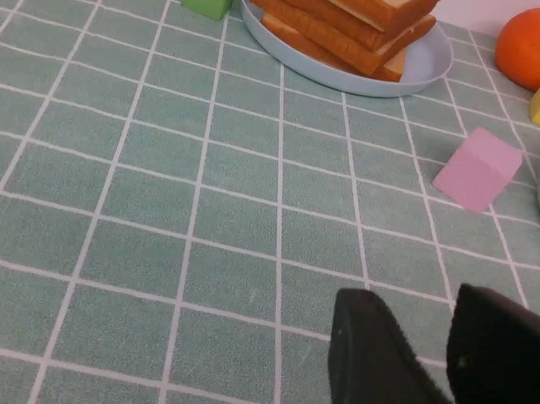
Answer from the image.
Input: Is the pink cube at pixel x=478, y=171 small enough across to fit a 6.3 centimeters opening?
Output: Yep
